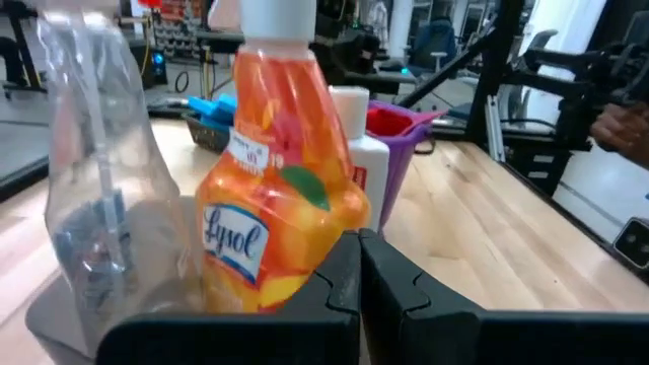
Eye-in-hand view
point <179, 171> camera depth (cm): 49.2
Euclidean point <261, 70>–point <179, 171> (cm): 40.6
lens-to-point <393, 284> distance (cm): 6.9
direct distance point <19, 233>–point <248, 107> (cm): 35.3
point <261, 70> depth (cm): 13.7
